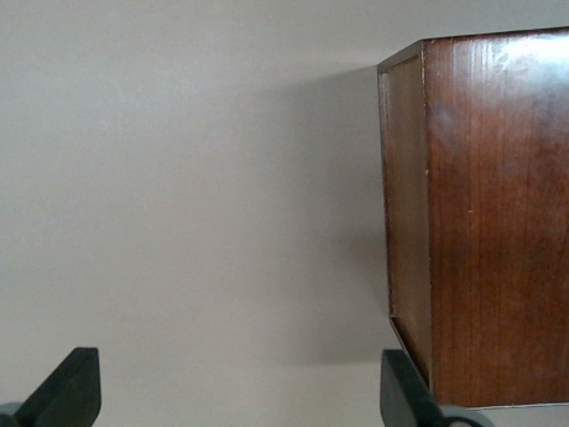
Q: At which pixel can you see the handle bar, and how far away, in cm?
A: No handle bar in view.
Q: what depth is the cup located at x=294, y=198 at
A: Not in frame.
